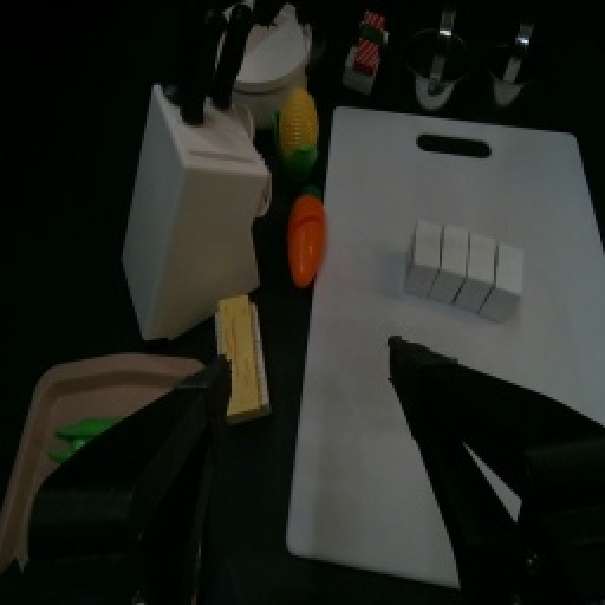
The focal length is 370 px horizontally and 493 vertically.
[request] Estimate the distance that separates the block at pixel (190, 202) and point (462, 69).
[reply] Approximately 36.2 cm
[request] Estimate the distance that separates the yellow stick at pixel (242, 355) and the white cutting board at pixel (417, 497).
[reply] Approximately 15.2 cm
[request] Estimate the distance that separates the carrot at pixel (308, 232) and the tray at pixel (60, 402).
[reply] Approximately 23.0 cm
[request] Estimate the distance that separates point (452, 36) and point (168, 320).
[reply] Approximately 40.6 cm
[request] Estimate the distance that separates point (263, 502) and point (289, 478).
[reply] Approximately 2.3 cm
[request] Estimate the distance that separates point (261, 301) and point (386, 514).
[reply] Approximately 16.6 cm
